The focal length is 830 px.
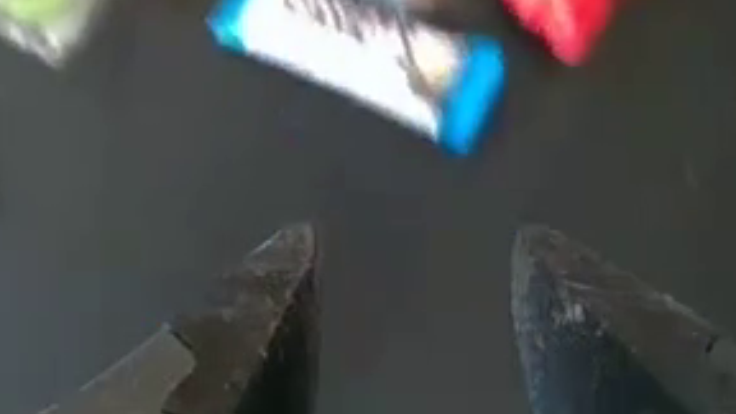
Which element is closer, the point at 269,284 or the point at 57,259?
the point at 269,284

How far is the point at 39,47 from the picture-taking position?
278mm

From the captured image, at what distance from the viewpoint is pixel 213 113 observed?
286mm

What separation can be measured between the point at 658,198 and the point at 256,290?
0.24m

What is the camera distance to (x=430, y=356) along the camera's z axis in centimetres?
28.8

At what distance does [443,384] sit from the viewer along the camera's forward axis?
288mm

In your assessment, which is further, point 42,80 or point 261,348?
point 42,80

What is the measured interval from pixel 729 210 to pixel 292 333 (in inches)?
9.98

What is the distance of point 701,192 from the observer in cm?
29.3

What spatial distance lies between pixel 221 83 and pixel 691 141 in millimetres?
167

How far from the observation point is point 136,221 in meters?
0.28

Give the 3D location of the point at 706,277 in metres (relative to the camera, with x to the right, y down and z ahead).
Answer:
(0.117, 0.024, 0.292)

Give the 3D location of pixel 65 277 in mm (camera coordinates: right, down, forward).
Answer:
(-103, 24, 283)

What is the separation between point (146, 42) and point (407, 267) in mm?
120

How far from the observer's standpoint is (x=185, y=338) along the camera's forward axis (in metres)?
0.07

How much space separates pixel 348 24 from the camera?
27.8cm

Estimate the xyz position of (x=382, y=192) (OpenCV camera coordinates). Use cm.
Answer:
(0.5, -0.5, 28.8)

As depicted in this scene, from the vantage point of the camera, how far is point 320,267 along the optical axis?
287 mm

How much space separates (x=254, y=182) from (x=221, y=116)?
0.085ft

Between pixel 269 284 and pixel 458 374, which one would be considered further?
pixel 458 374

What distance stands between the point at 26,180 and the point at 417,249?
13.7cm
